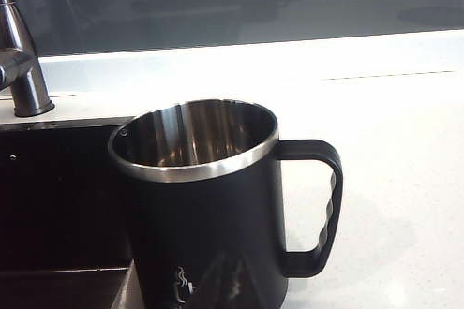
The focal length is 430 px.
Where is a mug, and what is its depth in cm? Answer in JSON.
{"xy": [205, 211], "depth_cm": 18.9}
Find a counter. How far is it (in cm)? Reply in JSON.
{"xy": [455, 183], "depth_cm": 35.4}
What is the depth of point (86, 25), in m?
0.606
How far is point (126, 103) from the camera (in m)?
0.576
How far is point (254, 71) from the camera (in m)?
0.616
